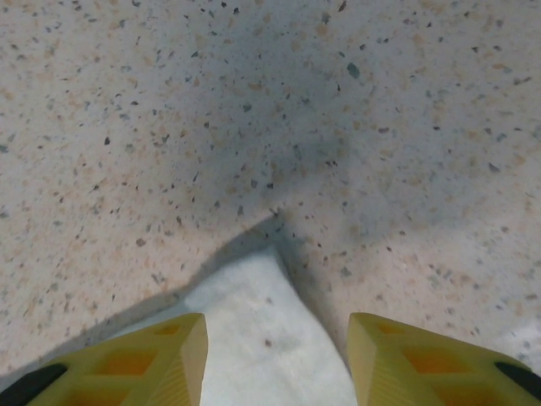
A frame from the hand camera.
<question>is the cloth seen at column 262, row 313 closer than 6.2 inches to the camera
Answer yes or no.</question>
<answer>yes</answer>
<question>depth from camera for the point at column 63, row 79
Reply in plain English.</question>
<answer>4.8 inches.</answer>
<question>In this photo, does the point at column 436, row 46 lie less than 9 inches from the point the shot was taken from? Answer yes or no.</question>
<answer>yes</answer>
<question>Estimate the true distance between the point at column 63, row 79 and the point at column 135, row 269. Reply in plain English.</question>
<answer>They're about 3.0 inches apart.</answer>
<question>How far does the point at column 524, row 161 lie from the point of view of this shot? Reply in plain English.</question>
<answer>It's 4.2 inches away.</answer>
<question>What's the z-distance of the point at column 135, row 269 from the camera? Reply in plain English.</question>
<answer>Around 5.0 inches.</answer>
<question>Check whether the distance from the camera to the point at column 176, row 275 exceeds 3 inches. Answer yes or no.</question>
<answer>yes</answer>
